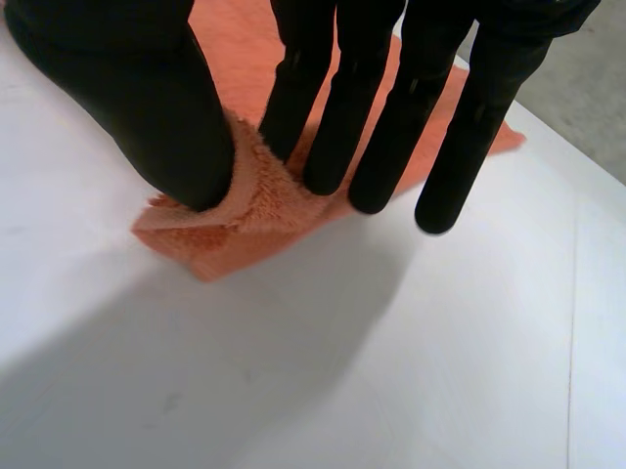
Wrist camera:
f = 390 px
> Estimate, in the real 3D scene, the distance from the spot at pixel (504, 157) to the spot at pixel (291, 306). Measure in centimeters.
29.2 cm.
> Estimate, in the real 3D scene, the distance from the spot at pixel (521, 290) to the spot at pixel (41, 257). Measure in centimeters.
24.0 cm.
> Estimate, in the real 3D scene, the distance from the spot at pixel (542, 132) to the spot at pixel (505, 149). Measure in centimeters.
15.7 cm.
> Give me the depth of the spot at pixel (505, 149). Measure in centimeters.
36.7 cm.
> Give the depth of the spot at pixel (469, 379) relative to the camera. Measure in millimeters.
173 mm.
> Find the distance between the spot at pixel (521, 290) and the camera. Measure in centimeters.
23.0 cm.
